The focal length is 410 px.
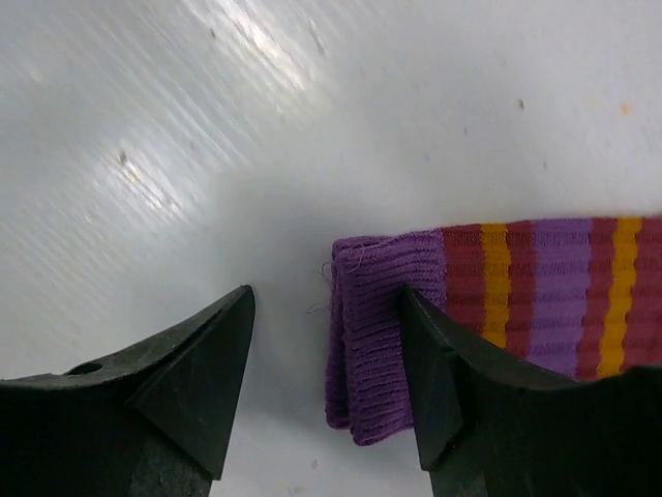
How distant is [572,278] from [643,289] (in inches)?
1.39

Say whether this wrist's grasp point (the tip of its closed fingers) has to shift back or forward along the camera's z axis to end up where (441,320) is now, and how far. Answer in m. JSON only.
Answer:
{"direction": "back", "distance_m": 0.041}

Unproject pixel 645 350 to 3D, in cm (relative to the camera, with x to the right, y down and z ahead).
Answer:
(13.3, 4.5, 17.5)

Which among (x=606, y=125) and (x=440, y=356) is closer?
(x=440, y=356)

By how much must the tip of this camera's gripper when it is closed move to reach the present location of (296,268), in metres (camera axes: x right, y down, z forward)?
(-0.011, -0.010, 0.003)

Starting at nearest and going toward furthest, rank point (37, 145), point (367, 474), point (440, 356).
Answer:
point (440, 356)
point (37, 145)
point (367, 474)

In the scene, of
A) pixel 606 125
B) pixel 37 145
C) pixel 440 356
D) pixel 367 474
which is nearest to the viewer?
pixel 440 356

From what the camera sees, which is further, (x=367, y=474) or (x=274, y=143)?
(x=367, y=474)

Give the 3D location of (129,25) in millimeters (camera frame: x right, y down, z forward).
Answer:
(-67, -71, 129)

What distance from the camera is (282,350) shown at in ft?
0.521

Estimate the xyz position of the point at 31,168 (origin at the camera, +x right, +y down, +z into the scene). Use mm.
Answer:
(-103, -26, 134)

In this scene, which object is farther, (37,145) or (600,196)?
(600,196)

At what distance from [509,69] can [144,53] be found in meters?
0.126

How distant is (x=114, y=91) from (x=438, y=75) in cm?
11.0

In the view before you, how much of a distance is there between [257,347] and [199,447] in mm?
64

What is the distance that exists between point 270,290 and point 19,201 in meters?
0.090

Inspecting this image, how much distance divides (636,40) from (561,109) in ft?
0.121

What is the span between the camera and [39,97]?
0.130 m

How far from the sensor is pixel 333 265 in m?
0.147

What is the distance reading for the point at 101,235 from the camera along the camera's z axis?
14.1 centimetres

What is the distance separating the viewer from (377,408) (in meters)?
0.156

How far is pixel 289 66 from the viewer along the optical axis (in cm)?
13.7

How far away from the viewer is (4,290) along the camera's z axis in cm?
14.1

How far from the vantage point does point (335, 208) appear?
150mm

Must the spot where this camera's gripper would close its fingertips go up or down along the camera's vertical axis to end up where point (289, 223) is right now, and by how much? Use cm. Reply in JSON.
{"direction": "up", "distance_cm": 2.7}

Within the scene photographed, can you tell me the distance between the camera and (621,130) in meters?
0.157

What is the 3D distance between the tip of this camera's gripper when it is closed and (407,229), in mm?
40
